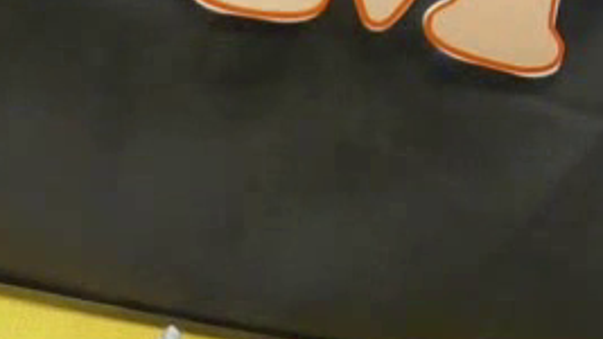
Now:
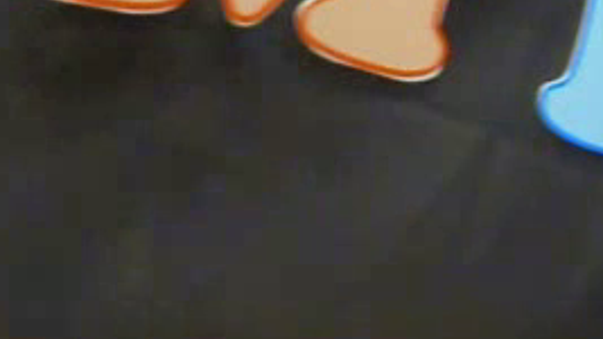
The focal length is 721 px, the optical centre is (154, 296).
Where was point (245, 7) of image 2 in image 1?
[376, 14]
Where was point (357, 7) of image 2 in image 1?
[477, 12]
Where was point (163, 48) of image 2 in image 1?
[310, 50]
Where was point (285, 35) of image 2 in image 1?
[415, 37]
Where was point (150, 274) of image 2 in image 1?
[309, 249]
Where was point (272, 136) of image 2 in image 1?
[412, 127]
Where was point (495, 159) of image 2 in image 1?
out of view
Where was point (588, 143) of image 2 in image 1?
out of view
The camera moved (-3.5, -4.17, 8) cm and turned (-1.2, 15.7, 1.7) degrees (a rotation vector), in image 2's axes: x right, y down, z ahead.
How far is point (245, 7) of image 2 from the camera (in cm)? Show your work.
In image 1: (376, 14)
Lens distortion: too large to triangulate
Depth ≈ 44.3 cm
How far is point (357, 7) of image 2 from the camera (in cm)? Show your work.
In image 1: (477, 12)
Lens distortion: too large to triangulate
Depth ≈ 45.5 cm
